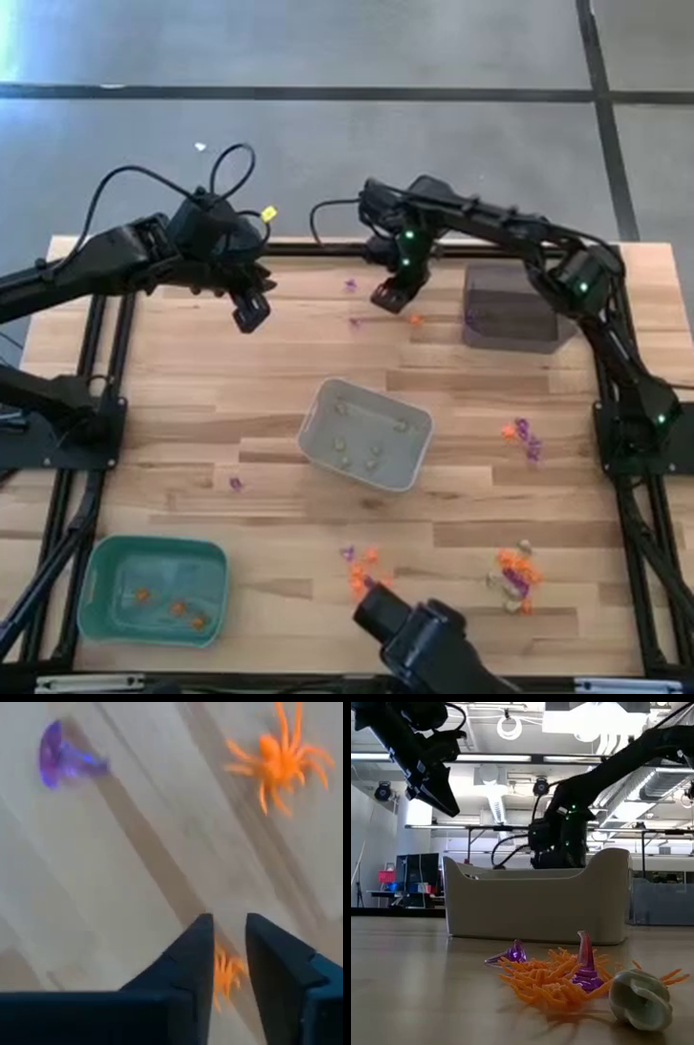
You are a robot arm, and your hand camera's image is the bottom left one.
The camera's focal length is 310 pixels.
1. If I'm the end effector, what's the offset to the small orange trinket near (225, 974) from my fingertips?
Should be 0.1 centimetres to the left, 3.7 centimetres down and 2.0 centimetres forward.
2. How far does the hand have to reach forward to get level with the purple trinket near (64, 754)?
3.4 centimetres ahead.
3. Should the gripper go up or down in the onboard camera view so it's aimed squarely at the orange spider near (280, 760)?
In the picture, up.
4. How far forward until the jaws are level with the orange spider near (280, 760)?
About 1.3 centimetres, forward only.
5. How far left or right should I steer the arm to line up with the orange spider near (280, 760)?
It comes to 1.5 centimetres to the right.
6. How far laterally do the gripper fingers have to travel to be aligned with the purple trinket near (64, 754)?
Roughly 6.6 centimetres to the left.
